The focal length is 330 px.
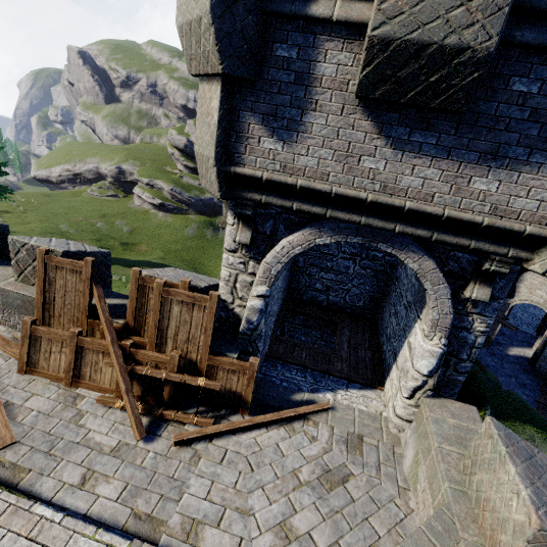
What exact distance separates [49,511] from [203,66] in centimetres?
573

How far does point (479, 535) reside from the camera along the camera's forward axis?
161 inches

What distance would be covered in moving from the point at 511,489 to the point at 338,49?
5602 millimetres

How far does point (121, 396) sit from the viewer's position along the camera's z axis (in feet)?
20.3

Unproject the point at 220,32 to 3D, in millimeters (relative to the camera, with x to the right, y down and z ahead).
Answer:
(-659, -3028, 3927)

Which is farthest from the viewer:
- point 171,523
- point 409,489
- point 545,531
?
point 409,489

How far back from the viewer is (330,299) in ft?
34.3

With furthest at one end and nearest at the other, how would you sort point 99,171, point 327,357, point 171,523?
point 99,171 → point 327,357 → point 171,523

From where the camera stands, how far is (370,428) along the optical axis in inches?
257

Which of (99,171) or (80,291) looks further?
(99,171)

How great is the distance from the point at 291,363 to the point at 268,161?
4924 mm

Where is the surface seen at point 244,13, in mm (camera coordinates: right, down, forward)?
(-370, -3304, 3969)

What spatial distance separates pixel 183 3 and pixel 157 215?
2069 inches

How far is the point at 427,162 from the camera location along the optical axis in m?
4.38

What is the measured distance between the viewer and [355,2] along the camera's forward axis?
3893mm

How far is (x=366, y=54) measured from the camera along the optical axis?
369cm

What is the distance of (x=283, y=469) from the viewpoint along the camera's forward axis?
5522 millimetres

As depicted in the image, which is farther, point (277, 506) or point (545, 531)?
point (277, 506)

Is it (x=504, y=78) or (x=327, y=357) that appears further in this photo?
(x=327, y=357)

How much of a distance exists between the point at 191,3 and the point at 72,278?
5072 millimetres

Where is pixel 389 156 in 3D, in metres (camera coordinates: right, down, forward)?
(1.61, -1.63, 4.45)

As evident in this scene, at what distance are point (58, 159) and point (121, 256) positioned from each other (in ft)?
119

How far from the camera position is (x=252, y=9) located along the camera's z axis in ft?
13.1
